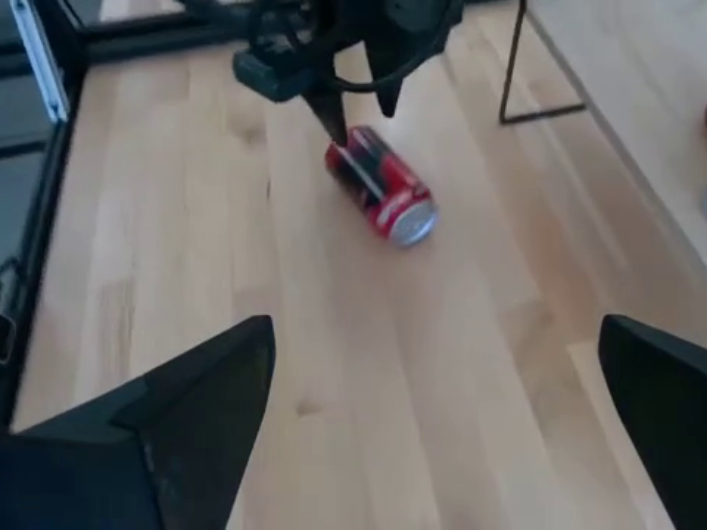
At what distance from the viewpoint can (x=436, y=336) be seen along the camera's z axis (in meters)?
0.420

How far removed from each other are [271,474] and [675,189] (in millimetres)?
354

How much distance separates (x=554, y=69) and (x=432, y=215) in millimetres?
310

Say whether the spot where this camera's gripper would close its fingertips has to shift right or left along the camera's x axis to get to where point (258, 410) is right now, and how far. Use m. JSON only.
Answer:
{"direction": "left", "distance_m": 0.039}

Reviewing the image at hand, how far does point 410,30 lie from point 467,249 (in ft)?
0.736

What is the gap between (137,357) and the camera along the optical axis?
17.40 inches

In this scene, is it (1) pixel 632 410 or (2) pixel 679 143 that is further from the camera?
(2) pixel 679 143

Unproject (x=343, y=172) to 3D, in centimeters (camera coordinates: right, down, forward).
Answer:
(-0.8, -9.0, 47.3)

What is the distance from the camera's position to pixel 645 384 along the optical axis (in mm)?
87

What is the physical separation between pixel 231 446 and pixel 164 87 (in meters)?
0.667

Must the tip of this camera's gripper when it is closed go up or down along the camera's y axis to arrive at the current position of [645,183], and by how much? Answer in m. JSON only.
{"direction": "up", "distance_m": 0.075}

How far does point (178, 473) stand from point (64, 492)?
22mm

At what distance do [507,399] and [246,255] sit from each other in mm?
281

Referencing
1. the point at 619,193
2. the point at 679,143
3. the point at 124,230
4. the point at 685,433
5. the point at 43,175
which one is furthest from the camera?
the point at 43,175

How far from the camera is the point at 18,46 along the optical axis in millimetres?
699

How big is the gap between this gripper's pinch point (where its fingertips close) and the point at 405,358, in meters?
0.311

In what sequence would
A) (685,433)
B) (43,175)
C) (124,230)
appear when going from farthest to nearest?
(43,175)
(124,230)
(685,433)

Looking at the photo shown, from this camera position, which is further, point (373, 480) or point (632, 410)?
point (373, 480)

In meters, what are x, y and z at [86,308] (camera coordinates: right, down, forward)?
(-0.252, 0.041, 0.478)

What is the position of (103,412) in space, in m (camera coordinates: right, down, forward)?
(-0.033, 0.019, 0.066)

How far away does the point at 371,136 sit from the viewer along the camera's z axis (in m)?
0.482

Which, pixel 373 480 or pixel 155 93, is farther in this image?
pixel 155 93

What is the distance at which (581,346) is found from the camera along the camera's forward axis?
0.399m

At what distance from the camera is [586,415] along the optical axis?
1.206ft

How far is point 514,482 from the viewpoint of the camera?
349 mm

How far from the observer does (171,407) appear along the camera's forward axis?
0.222 feet

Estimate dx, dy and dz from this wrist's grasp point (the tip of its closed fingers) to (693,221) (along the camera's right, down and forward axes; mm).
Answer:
(195, -46, 178)
